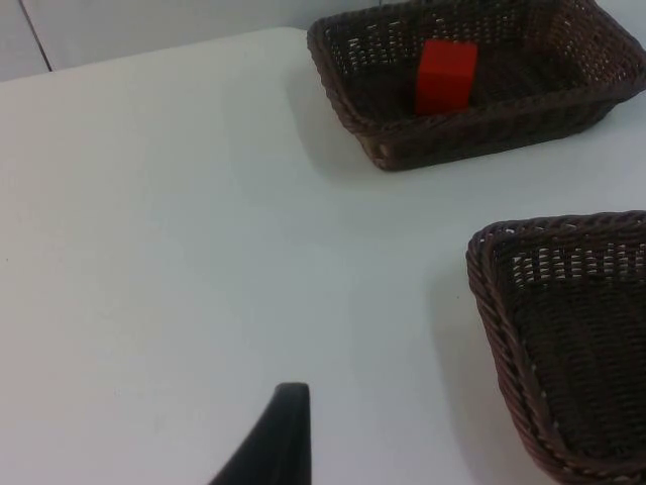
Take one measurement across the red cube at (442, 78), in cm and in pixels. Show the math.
Physical span ~ 5.0 cm
Opposite edges: (416, 76), (472, 81)
Span in the image = sqrt((472 - 416)**2 + (81 - 76)**2) = 56 px
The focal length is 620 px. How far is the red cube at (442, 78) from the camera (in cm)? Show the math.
Distance from the camera = focal length * physical span / span in the image = 620 * 5.0 / 56 = 55.4 cm
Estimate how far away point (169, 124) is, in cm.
63.8
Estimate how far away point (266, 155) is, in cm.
60.2
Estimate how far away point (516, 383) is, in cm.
36.6
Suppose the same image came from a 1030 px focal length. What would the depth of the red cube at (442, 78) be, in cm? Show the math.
Distance from the camera = focal length * physical span / span in the image = 1030 * 5.0 / 56 = 92.0 cm
